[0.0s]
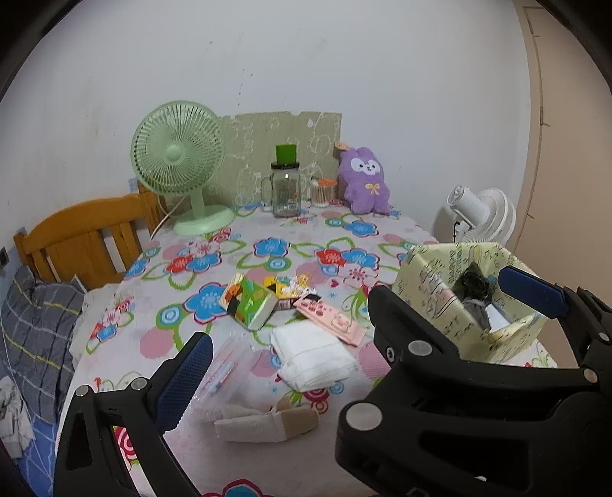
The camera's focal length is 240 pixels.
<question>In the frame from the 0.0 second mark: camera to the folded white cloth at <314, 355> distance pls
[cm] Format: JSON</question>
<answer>{"estimate_cm": 22.5}</answer>
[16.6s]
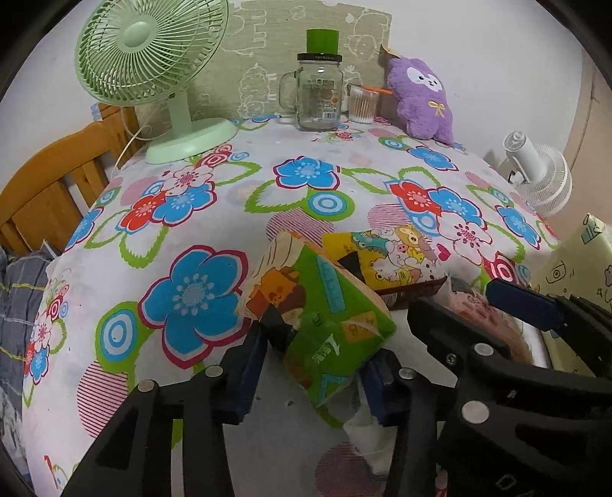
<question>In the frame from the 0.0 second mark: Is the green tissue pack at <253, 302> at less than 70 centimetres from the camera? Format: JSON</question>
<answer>{"estimate": true}</answer>
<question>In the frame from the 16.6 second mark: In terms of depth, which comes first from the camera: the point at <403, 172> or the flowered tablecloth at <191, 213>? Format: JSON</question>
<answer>{"estimate": "flowered tablecloth at <191, 213>"}</answer>
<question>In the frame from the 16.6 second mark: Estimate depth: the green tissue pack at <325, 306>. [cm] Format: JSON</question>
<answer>{"estimate_cm": 9.4}</answer>
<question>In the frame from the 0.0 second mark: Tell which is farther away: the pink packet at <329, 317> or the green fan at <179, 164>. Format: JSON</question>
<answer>{"estimate": "green fan"}</answer>
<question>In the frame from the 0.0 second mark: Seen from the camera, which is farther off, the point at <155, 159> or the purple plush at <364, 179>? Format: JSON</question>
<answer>{"estimate": "purple plush at <364, 179>"}</answer>
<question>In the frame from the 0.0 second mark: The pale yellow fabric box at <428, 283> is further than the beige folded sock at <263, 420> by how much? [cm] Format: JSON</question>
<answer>{"estimate_cm": 5.6}</answer>
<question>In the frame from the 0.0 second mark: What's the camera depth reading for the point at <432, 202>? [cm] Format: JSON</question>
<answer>{"estimate_cm": 81.1}</answer>
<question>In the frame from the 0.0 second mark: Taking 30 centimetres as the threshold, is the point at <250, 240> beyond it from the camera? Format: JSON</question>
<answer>{"estimate": true}</answer>
